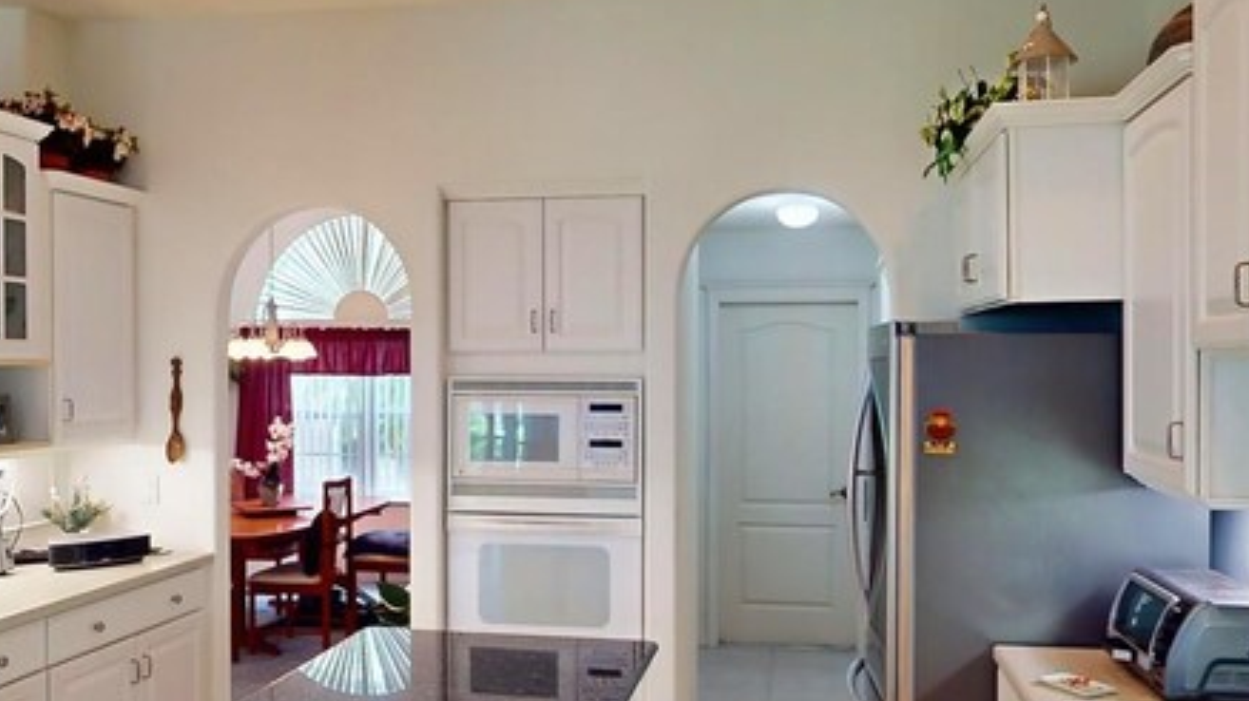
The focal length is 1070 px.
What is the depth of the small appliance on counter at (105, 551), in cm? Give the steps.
Endpoints: (47, 556), (152, 548)
Actual size ≈ 36.7 cm
Size in the image = √((152 − 47)² + (556 − 548)²) = 105 px
Depth = focal length × actual size ÷ size in the image = 1070 × 36.7 ÷ 105 = 374.0 cm
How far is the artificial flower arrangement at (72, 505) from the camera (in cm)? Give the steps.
Endpoints: (50, 489), (91, 528)
Actual size ≈ 21.3 cm
Size in the image = √((91 − 50)² + (528 − 489)²) = 57 px
Depth = focal length × actual size ÷ size in the image = 1070 × 21.3 ÷ 57 = 399.8 cm
